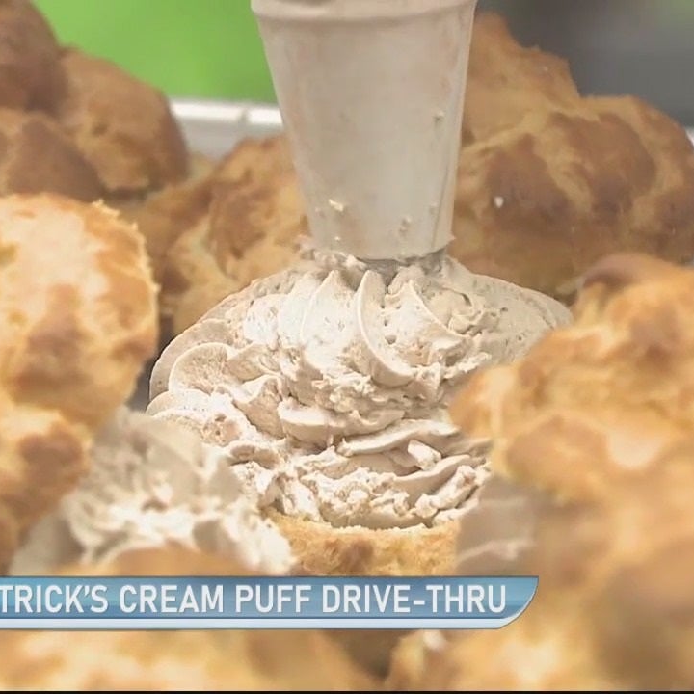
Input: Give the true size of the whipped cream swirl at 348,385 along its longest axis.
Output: The physical length of the whipped cream swirl at 348,385 comes to roughly 85 mm.
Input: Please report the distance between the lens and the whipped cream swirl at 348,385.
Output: The camera depth at the whipped cream swirl at 348,385 is 395 mm.
